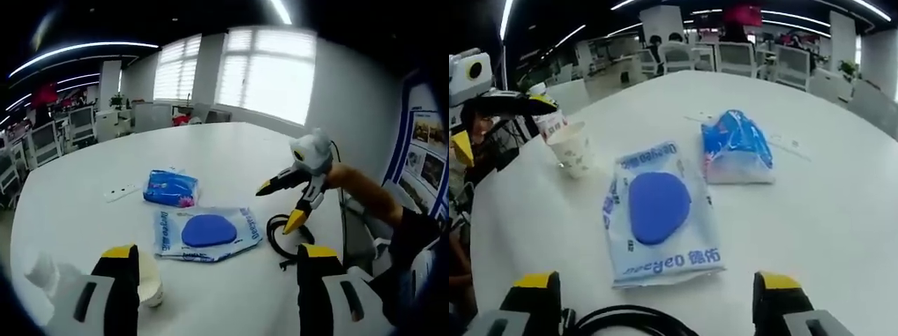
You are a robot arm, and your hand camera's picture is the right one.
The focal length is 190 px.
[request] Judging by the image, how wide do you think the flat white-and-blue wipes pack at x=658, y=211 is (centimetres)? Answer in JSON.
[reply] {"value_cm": 12.6}
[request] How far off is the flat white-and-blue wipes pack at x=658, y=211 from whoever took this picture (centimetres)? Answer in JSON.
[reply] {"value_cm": 21.3}
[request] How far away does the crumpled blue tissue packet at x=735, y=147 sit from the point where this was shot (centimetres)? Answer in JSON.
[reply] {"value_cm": 21.4}
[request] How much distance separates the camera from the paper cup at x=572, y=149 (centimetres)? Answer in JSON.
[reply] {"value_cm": 26.2}
